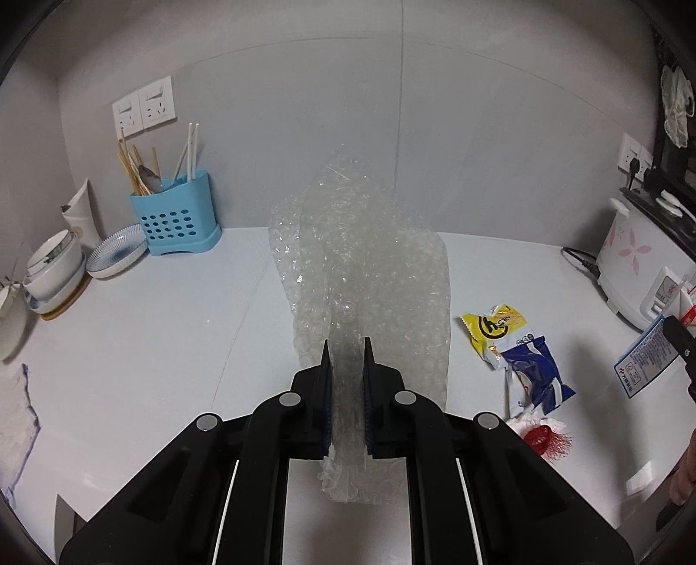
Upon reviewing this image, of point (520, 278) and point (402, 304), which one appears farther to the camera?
point (520, 278)

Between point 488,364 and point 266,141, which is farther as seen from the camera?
point 266,141

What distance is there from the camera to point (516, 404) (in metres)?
0.210

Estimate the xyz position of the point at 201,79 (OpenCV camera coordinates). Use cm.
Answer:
(-23.5, -33.7, 28.9)

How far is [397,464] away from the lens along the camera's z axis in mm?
99

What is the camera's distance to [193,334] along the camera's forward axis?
0.291 m

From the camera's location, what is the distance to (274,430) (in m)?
0.062

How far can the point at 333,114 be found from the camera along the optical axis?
34.4 cm

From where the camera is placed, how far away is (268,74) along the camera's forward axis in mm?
297

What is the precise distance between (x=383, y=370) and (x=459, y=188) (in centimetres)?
41.5

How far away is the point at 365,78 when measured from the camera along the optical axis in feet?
0.992

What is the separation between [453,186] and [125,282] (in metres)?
0.611

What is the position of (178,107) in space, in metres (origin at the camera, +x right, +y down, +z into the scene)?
(-0.288, -0.309, 0.316)

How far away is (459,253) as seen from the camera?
16.58 inches

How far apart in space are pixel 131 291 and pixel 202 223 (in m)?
0.177

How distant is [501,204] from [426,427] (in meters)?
0.482

